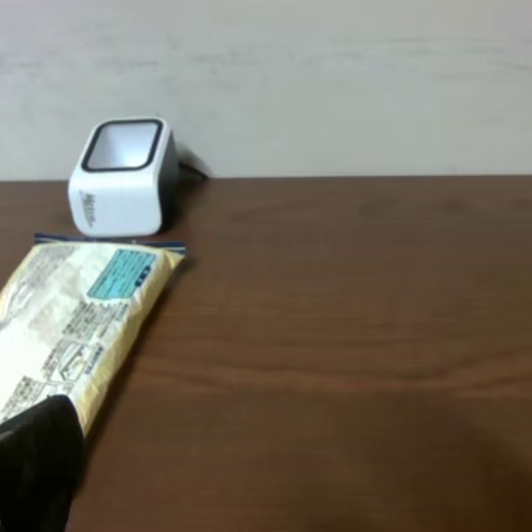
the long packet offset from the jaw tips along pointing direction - 195 mm.
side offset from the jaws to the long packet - Left: 179 mm.
